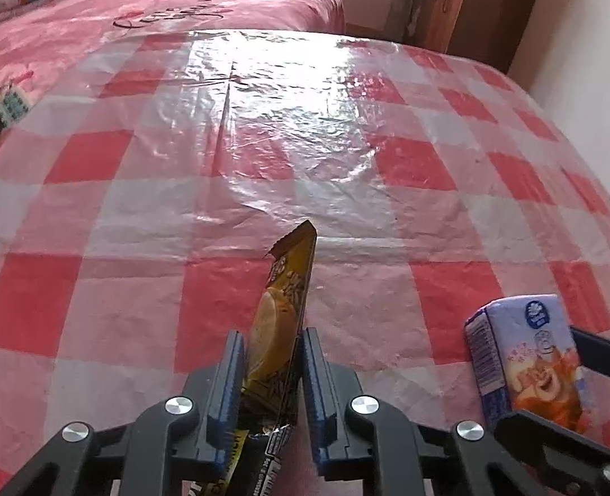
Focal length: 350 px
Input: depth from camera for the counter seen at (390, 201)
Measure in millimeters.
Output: 199 millimeters
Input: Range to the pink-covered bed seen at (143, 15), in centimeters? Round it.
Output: 68 centimeters
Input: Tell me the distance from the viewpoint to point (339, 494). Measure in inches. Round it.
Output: 4 inches
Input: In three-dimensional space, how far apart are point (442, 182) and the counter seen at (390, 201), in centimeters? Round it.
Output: 5 centimeters
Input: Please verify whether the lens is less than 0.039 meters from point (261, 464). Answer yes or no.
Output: no
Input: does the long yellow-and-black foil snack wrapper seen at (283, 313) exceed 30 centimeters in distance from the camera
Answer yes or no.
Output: no
